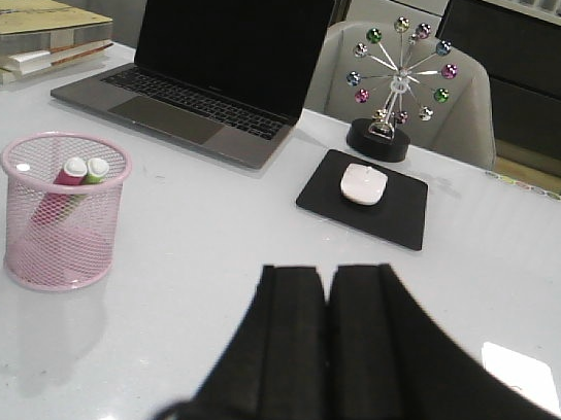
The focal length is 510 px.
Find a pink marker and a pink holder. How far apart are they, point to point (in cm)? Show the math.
Pink marker: pixel (75, 168), depth ≈ 34.8 cm
Pink holder: pixel (59, 224), depth ≈ 37.2 cm
Difference across the image ≈ 4.7 cm
Depth difference = 37.2 − 34.8 = 2.4 cm
Total distance = √(difference across the image² + depth difference²) = √(4.7² + 2.4²) = 5.3 cm
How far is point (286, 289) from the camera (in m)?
0.100
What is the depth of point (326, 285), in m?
0.499
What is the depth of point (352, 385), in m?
0.077
